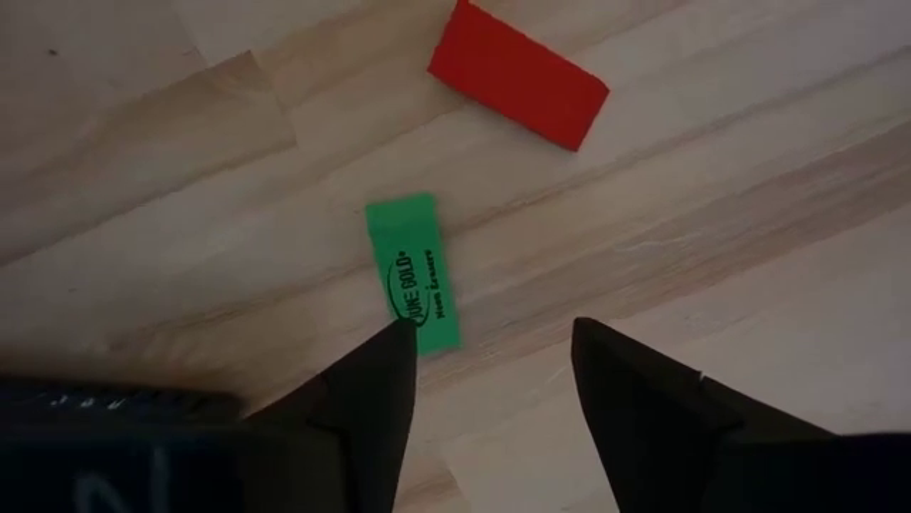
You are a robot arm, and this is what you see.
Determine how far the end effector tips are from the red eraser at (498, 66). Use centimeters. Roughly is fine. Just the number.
7
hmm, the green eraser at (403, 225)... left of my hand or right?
left
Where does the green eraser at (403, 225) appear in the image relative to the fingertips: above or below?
above
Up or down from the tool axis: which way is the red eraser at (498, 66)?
up
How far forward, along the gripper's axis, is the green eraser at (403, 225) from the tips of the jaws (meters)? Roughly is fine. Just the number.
0.03
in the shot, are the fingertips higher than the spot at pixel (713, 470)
yes
